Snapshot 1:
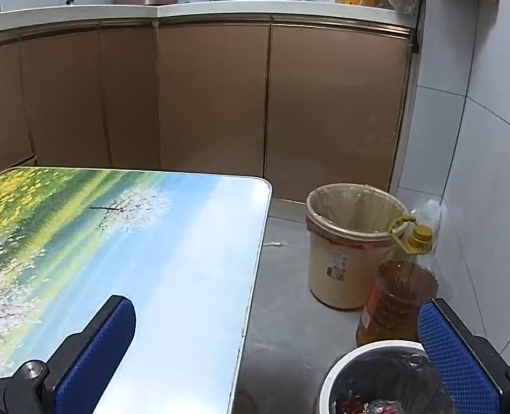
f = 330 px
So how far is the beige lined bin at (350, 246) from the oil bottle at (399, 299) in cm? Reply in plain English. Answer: The distance from the beige lined bin at (350, 246) to the oil bottle at (399, 299) is 17.5 centimeters.
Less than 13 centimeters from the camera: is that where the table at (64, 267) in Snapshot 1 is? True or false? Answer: false
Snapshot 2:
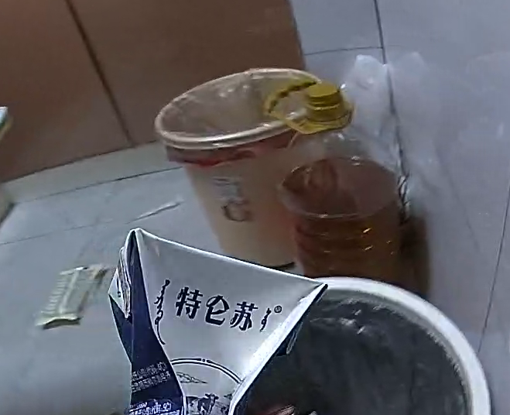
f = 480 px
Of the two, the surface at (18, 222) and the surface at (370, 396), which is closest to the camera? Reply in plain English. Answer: Comparing how far the surface at (18, 222) and the surface at (370, 396) are from the camera, the nearer is the surface at (370, 396).
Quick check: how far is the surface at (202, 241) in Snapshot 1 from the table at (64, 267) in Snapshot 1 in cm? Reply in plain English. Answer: The 3D distance between the surface at (202, 241) in Snapshot 1 and the table at (64, 267) in Snapshot 1 comes to 16.9 centimeters.
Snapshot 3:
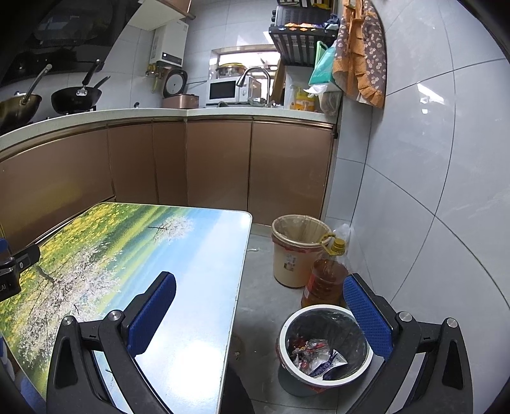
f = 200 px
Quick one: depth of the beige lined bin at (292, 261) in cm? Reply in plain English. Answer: The depth of the beige lined bin at (292, 261) is 81.7 centimeters.
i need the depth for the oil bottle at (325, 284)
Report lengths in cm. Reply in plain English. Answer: The camera's distance to the oil bottle at (325, 284) comes out to 65.9 centimeters.
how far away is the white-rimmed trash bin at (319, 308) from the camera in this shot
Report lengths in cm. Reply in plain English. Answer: The scene depth at the white-rimmed trash bin at (319, 308) is 49.1 centimeters.
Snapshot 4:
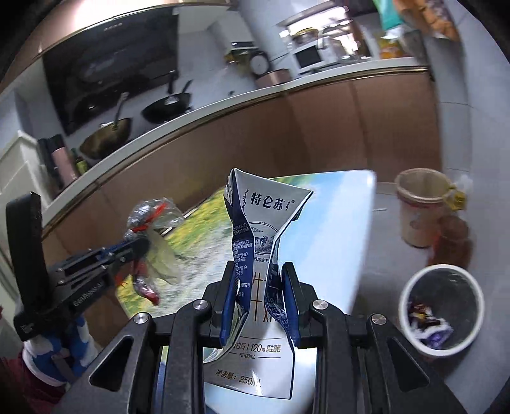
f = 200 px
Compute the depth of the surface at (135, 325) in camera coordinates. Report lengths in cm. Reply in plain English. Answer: The depth of the surface at (135, 325) is 5.7 centimeters.
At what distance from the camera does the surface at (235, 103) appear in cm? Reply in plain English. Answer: From the lens, the surface at (235, 103) is about 87.3 centimeters away.
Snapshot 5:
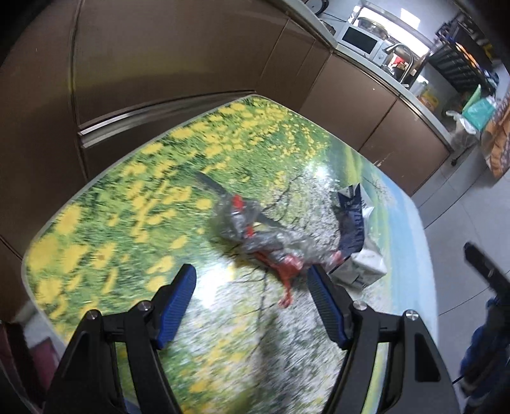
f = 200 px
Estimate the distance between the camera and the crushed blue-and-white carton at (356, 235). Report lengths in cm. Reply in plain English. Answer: In camera coordinates, the crushed blue-and-white carton at (356, 235) has a depth of 20.5 centimeters.
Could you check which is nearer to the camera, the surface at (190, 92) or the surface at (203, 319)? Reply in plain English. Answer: From the camera's viewpoint, the closer of the surface at (190, 92) and the surface at (203, 319) is the surface at (203, 319).
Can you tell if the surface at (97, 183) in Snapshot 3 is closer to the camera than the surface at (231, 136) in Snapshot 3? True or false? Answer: true
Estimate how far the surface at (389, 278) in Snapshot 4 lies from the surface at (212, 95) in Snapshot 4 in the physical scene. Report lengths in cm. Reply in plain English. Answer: From the surface at (212, 95) in Snapshot 4 to the surface at (389, 278) in Snapshot 4 it is 169.5 centimeters.
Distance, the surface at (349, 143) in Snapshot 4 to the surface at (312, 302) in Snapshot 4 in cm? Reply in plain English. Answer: As the crow flies, the surface at (349, 143) in Snapshot 4 to the surface at (312, 302) in Snapshot 4 is 120.6 centimeters.
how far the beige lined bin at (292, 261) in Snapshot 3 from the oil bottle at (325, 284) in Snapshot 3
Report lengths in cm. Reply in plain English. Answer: distance from the beige lined bin at (292, 261) in Snapshot 3 to the oil bottle at (325, 284) in Snapshot 3 is roughly 19.5 centimeters
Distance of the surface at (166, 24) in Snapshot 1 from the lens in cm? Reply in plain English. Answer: The surface at (166, 24) in Snapshot 1 lies at roughly 108.0 centimeters from the camera.
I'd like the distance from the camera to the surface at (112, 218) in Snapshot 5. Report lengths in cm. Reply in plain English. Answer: The camera's distance to the surface at (112, 218) in Snapshot 5 comes out to 14.6 centimeters.
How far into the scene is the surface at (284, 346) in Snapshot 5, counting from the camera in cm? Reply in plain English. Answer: Relative to the camera, the surface at (284, 346) in Snapshot 5 sits at a depth of 13.3 centimeters.
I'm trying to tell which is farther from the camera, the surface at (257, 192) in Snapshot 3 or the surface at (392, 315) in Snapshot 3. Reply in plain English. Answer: Between the surface at (257, 192) in Snapshot 3 and the surface at (392, 315) in Snapshot 3, the object deeper in the scene is the surface at (257, 192) in Snapshot 3.
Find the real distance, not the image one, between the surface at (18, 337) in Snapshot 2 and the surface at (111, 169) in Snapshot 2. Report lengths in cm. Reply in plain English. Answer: The distance from the surface at (18, 337) in Snapshot 2 to the surface at (111, 169) in Snapshot 2 is 53.5 centimeters.
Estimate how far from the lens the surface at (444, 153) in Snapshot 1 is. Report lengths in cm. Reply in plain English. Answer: Measured from the camera, the surface at (444, 153) in Snapshot 1 is 81.4 centimeters away.
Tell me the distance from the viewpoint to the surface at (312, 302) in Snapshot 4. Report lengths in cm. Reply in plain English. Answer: The surface at (312, 302) in Snapshot 4 lies at roughly 7.8 centimeters from the camera.
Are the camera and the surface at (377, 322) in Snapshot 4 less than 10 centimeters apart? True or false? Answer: true
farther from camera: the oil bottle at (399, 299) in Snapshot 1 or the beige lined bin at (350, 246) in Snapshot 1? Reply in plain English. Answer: Measured from the camera, the farther of the oil bottle at (399, 299) in Snapshot 1 and the beige lined bin at (350, 246) in Snapshot 1 is the beige lined bin.
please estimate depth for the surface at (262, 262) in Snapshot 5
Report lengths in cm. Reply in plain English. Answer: Measured from the camera, the surface at (262, 262) in Snapshot 5 is 17.5 centimeters away.
